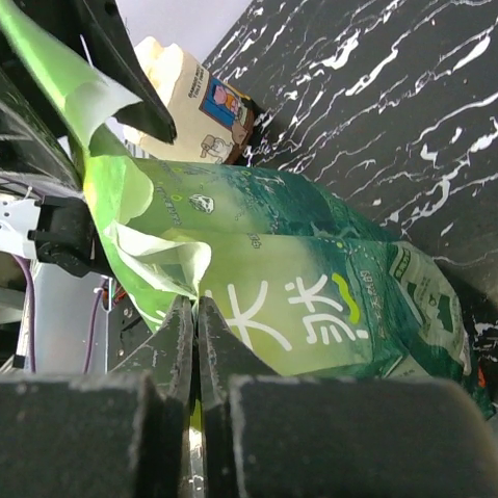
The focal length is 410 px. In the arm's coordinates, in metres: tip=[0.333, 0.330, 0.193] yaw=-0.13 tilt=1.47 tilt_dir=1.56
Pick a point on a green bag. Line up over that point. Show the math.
Green bag: pixel (329, 296)
Going straight down, the gripper lands at: (242, 321)
Error right in the picture: about 0.017 m
Error up in the picture: about 0.016 m
Picture right, in the arm's axes = (cos(yaw), sin(yaw)) = (cos(-0.13), sin(-0.13)) = (0.992, -0.130)
Picture up, in the arm's axes = (-sin(yaw), cos(yaw)) = (0.130, 0.992)
Move = error right * picture right + error up * picture up = 0.017 * (0.992, -0.130) + 0.016 * (0.130, 0.992) = (0.019, 0.014) m
Target = tip + move = (0.333, 0.330) + (0.019, 0.014) = (0.352, 0.344) m
Distance to move = sqrt(0.019^2 + 0.014^2) = 0.024 m
Lined up already (within 0.02 m)? 0.024 >= 0.02, so no
